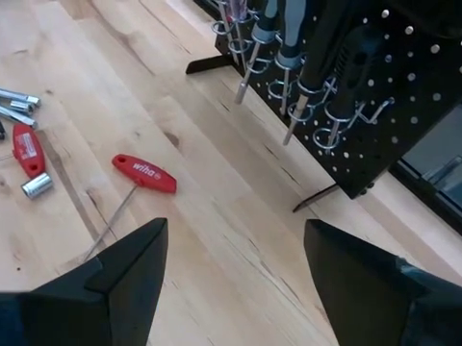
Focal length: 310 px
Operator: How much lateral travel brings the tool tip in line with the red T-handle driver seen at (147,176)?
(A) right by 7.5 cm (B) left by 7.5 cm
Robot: B
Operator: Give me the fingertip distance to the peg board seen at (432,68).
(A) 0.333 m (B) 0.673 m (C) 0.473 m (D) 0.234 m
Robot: D
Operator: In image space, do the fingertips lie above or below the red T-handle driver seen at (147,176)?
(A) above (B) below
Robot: B
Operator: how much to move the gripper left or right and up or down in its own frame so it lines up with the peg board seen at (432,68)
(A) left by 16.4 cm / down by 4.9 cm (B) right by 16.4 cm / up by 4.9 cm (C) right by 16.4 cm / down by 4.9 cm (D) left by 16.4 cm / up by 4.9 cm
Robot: B
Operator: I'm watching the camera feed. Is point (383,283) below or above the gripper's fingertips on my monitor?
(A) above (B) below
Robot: B
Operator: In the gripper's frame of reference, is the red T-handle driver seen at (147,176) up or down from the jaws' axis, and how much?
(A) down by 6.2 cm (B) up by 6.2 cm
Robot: A
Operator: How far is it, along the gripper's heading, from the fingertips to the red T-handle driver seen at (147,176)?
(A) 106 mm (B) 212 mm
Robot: B
